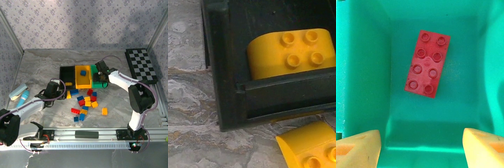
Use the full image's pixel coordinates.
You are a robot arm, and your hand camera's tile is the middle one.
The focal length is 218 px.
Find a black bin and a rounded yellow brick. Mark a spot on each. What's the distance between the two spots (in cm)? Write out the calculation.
Black bin: pixel (227, 64), depth ≈ 10.2 cm
Rounded yellow brick: pixel (293, 51), depth ≈ 14.3 cm
Gap across the image ≈ 4.8 cm
Depth gap = 14.3 - 10.2 = 4.1 cm
Straight-line distance = √(gap across the image² + depth gap²) = √(4.8² + 4.1²) = 6.3 cm
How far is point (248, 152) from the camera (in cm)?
14.8
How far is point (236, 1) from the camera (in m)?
0.174
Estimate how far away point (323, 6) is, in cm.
17.6
